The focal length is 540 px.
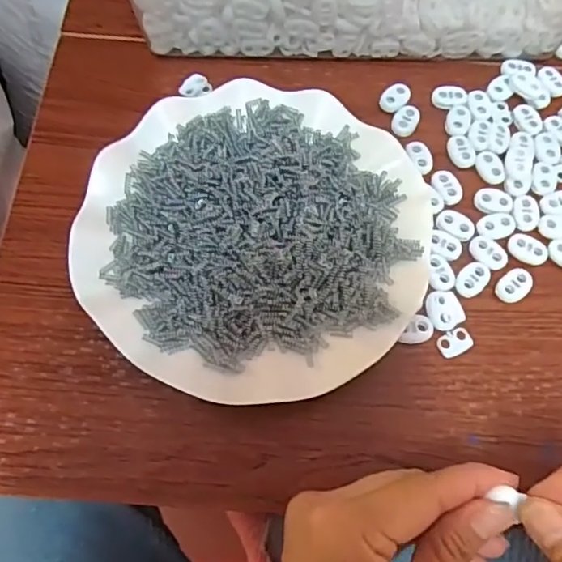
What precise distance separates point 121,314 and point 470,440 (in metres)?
0.19

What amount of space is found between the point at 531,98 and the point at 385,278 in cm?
17.0

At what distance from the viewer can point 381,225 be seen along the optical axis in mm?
296

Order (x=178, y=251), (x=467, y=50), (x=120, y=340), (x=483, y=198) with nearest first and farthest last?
(x=120, y=340) → (x=178, y=251) → (x=483, y=198) → (x=467, y=50)

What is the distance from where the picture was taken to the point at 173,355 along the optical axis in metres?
0.26

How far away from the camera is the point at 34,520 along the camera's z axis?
1.179 feet

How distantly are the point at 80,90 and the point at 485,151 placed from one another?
262 mm

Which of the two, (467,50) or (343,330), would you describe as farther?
(467,50)

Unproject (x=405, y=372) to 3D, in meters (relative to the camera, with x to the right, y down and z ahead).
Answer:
(0.066, 0.048, 0.285)

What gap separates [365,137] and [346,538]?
0.715ft

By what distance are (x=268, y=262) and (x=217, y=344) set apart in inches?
2.06

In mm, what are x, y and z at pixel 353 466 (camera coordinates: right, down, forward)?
(36, 93, 269)

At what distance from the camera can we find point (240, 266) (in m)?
0.29

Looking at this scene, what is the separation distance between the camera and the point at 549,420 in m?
0.28

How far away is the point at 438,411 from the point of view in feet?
0.92

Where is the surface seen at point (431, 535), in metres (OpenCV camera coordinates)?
(0.059, 0.100, 0.212)

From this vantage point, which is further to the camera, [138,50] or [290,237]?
[138,50]

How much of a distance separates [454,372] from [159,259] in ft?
0.55

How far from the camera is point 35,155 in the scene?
32.7 cm

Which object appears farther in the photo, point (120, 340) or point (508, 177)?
point (508, 177)

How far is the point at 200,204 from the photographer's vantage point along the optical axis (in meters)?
0.30

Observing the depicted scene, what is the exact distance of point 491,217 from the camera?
12.43 inches

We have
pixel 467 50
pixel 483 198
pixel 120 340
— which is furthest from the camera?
pixel 467 50
